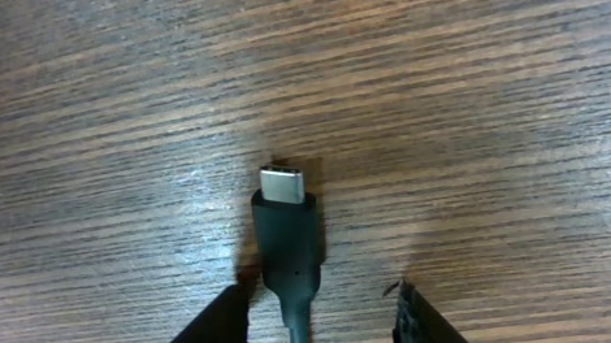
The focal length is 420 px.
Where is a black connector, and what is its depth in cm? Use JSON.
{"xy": [284, 211], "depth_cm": 8.0}
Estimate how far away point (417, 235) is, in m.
0.09
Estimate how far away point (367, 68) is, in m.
0.07
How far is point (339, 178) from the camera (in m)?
0.08
